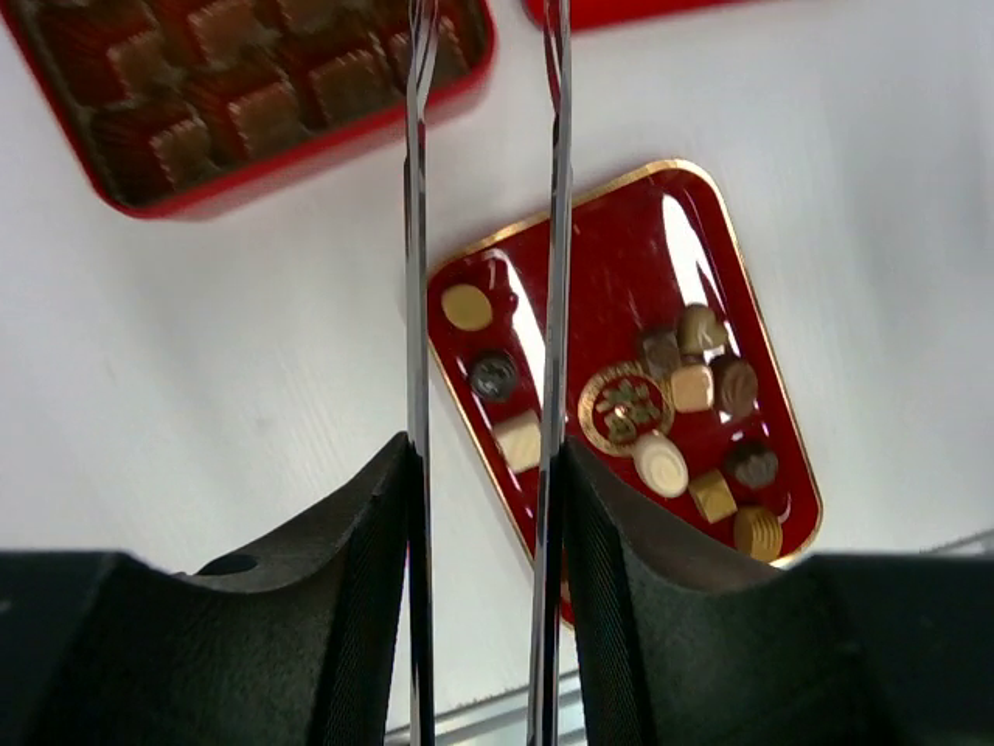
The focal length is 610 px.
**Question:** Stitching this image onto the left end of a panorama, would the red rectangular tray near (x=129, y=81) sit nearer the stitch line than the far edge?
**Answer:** No.

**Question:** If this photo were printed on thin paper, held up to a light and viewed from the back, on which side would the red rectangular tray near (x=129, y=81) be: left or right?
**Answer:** Right.

